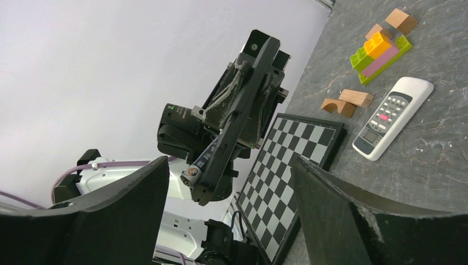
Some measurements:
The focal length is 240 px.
need width of the remote control
I need it in cm. 5.0
If you measured the remote control with a tape, what would you get along its longest side in cm? 13.3
So how far away from us is the remote control in this picture in cm? 33.6
